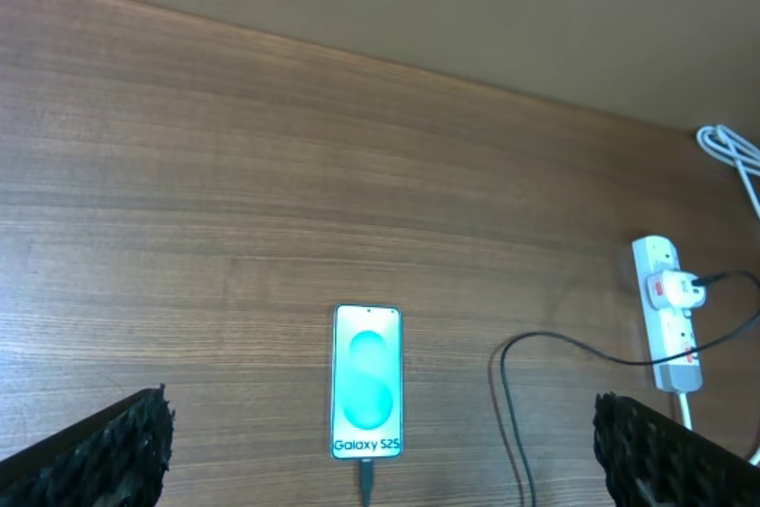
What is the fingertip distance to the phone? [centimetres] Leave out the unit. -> 37.1
